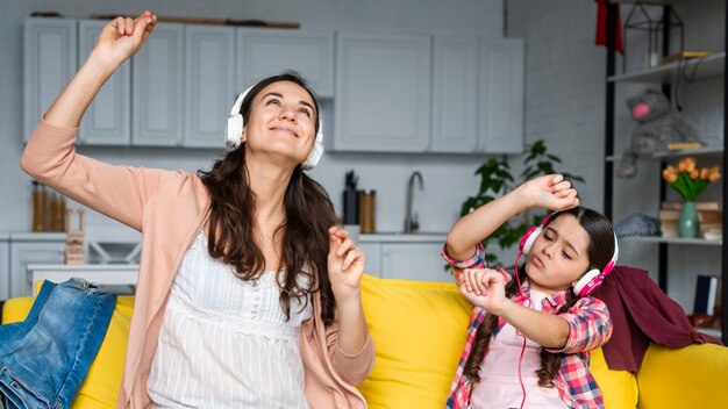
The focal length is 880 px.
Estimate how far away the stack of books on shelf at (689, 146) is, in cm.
395.4
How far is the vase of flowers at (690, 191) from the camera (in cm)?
395.5
